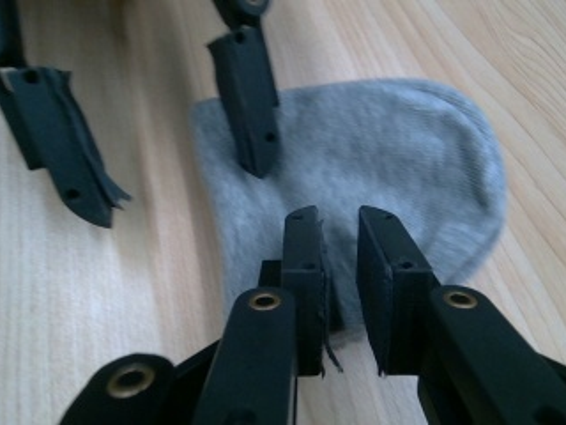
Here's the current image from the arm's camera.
- farther from viewpoint the point at (119, 110) vs the point at (368, 365): point at (119, 110)
- the point at (73, 372) z distance from camera (centimeters): 10
- range to the point at (367, 362) (centimeters): 11
- camera depth of the point at (313, 177) (centimeters): 10
